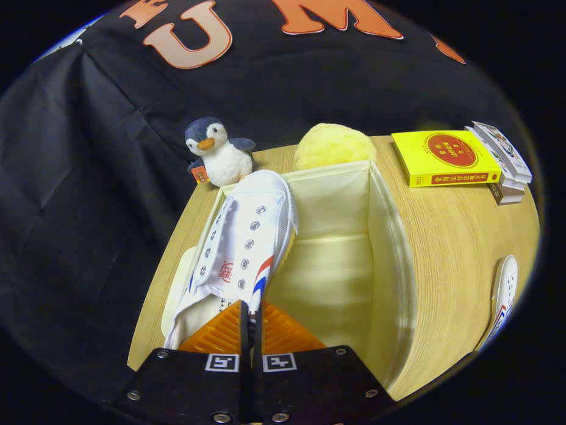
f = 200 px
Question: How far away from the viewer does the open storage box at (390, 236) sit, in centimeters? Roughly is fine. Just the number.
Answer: 17

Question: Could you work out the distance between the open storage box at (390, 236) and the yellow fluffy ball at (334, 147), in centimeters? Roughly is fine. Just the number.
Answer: 23

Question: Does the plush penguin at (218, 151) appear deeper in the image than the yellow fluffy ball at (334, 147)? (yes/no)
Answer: yes

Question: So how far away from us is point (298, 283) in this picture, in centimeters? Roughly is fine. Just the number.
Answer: 31

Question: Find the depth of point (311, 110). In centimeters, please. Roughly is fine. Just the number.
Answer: 54

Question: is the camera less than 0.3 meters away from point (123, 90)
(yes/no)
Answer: no

